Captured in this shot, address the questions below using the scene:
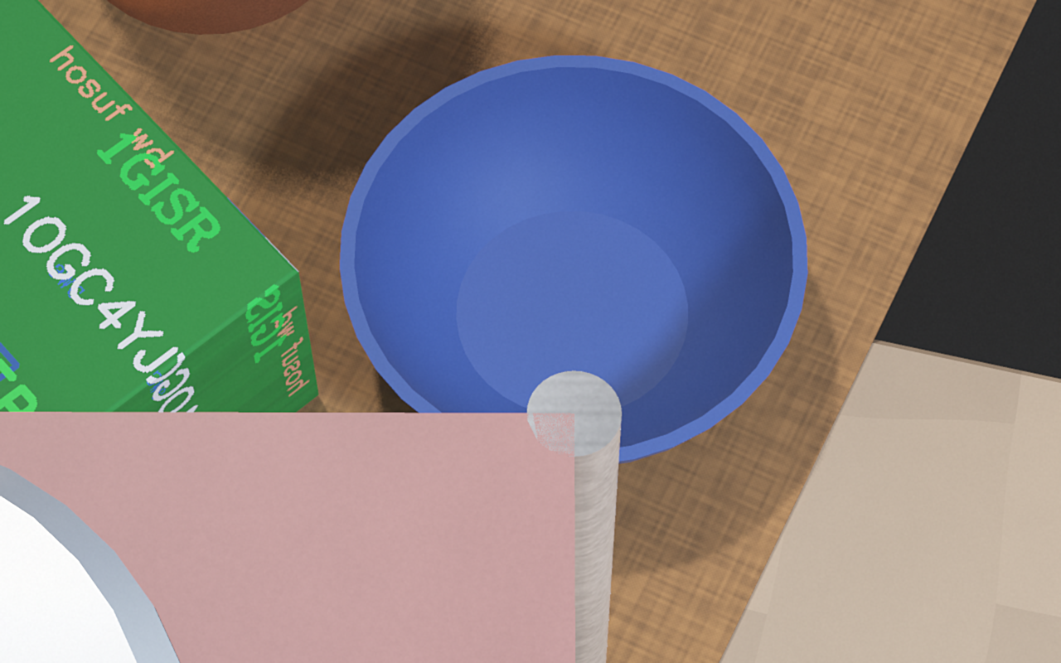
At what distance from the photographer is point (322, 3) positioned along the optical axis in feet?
2.074

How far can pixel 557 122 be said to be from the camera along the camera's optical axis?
0.596 metres

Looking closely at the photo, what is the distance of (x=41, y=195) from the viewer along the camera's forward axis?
0.543 metres

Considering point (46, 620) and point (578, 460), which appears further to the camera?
point (578, 460)

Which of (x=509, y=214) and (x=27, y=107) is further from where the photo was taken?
(x=509, y=214)

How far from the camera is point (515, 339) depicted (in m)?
0.588

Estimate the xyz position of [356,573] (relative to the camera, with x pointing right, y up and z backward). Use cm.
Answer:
(-2.0, -2.8, -31.3)

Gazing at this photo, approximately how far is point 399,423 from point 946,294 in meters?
0.969

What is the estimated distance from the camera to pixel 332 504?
1.040 ft

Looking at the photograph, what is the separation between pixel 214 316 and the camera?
0.531 m

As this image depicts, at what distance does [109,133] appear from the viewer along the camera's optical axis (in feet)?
1.803

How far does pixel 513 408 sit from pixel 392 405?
0.088ft

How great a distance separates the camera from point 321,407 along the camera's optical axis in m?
0.585

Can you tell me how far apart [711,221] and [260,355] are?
10.6 centimetres

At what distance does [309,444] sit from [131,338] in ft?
0.704

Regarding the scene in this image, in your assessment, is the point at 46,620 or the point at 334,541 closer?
the point at 46,620

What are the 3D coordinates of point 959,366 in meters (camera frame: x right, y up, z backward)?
(0.093, -0.008, -0.590)

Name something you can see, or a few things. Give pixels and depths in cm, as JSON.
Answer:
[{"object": "bowl", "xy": [575, 247], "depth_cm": 59.8}]
